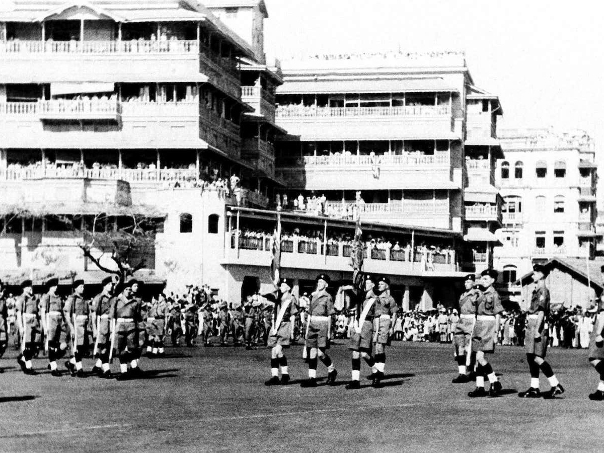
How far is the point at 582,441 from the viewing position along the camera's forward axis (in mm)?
13990

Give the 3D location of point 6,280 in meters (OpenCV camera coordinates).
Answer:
(-13.99, 2.54, 56.41)

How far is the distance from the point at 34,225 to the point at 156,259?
6.37 metres

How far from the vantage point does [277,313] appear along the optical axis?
23.1 metres

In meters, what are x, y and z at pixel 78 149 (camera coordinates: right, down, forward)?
(-11.61, -4.02, 61.84)

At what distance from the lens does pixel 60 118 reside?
201 ft

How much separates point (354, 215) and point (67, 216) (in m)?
23.5

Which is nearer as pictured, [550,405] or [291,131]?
[550,405]

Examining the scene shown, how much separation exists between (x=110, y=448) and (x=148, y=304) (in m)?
23.0

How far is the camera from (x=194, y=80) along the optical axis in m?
61.6

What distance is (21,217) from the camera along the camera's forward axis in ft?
192

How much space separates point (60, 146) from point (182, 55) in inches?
312

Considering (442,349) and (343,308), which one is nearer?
(442,349)

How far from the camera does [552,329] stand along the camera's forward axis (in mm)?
52336

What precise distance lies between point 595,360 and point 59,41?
161 ft

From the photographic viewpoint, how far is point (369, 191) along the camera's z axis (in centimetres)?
7794

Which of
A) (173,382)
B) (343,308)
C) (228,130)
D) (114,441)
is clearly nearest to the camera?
(114,441)

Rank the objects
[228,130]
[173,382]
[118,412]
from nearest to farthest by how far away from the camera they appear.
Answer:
[118,412] < [173,382] < [228,130]

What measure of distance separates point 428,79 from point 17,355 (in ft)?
160

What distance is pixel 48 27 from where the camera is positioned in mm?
63245

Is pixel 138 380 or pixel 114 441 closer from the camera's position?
pixel 114 441

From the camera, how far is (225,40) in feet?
222

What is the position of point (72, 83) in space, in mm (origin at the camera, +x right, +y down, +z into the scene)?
(-11899, -7391, 61595)
